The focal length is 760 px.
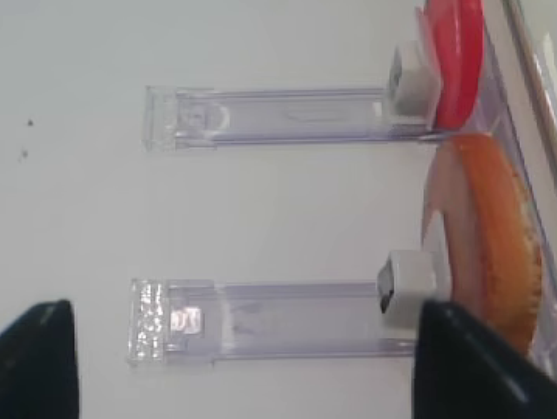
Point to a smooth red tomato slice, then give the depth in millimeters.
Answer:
[458, 42], 346 millimeters

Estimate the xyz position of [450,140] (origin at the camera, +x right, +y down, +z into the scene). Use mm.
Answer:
(64, -26, 286)

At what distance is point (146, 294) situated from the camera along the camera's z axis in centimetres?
35.5

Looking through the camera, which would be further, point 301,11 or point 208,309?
point 301,11

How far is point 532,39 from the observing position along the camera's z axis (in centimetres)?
41.9

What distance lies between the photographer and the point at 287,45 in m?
0.436

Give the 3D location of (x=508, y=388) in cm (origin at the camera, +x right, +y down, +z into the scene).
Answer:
(2.7, 2.1, 9.3)

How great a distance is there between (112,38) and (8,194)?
4.62 inches

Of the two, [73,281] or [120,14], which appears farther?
[120,14]

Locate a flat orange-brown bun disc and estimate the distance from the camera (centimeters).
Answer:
(495, 236), 24.7 centimeters

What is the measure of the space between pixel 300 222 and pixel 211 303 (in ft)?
0.194

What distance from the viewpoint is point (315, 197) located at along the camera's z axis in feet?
1.249

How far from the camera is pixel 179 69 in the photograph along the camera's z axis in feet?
1.406

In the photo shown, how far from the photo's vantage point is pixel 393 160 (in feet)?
1.273

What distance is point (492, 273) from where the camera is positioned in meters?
0.245

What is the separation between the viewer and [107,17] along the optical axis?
45.2 cm

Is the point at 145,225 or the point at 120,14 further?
the point at 120,14

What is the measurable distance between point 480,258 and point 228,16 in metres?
0.256

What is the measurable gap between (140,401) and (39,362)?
24.2cm
